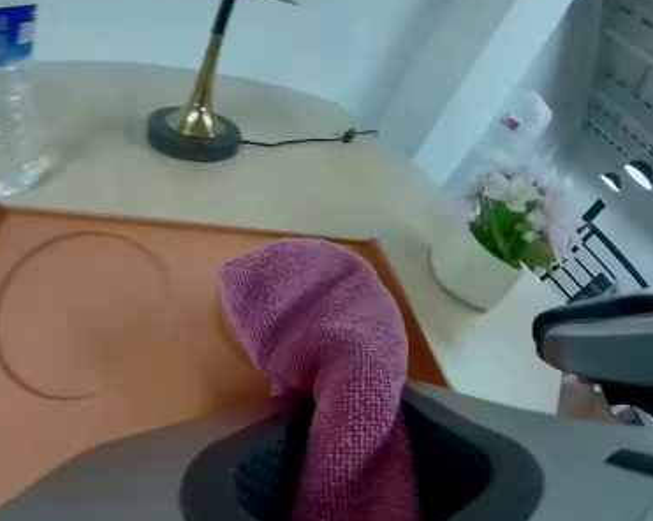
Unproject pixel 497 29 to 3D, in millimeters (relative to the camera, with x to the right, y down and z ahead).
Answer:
(611, -861, 661)

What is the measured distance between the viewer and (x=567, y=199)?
21.9 cm

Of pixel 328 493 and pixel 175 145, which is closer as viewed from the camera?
pixel 328 493

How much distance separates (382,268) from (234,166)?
0.261 m

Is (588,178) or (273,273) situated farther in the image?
(588,178)

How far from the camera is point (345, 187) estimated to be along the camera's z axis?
0.423 meters

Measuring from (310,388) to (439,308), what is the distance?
0.261 metres

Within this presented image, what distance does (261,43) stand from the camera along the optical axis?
603 millimetres

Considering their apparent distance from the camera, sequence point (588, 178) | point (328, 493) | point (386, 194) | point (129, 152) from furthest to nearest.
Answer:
point (588, 178), point (386, 194), point (129, 152), point (328, 493)

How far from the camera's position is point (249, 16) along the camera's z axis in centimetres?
52.9

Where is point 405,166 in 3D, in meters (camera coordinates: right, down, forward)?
(0.205, -0.248, 0.649)

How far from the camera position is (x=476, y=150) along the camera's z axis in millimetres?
1420

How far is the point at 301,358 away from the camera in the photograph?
8.5 cm

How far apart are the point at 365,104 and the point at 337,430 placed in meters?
1.143

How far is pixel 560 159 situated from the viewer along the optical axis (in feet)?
11.500

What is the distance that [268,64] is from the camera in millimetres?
663

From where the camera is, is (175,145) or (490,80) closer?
(175,145)

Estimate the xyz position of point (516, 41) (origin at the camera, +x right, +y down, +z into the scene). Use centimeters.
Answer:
(78.4, -93.5, 74.9)

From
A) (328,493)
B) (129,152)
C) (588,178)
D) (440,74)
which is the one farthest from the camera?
(588,178)

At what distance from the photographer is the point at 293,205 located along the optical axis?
329 millimetres

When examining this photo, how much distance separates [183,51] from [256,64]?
20.5cm

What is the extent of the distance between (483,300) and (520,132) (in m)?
1.507

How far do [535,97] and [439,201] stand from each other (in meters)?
1.317
